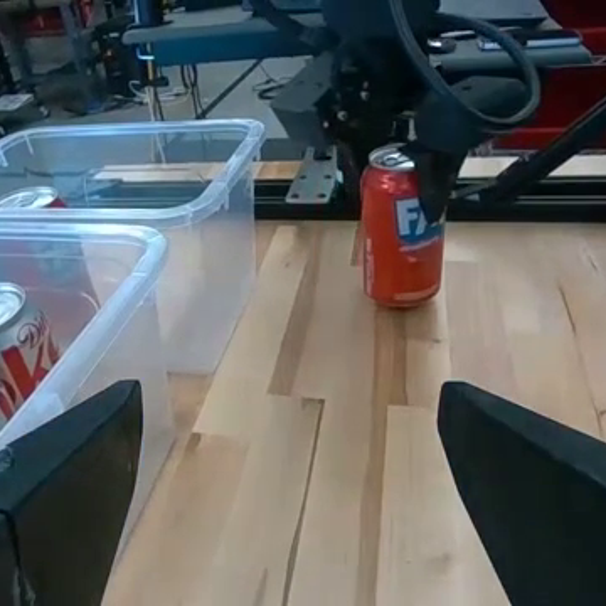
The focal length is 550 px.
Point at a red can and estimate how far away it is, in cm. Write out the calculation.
Pixel: (404, 234)
Opposite edges: (399, 145), (406, 304)
Span in pixels = sqrt((406 - 399)**2 + (304 - 145)**2) = 159 px
Real span ~ 12.8 cm
Depth = focal length * real span / span in pixels = 550 * 12.8 / 159 = 44.3 cm
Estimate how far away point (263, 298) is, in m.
0.507
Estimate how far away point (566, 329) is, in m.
0.423
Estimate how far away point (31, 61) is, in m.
4.874
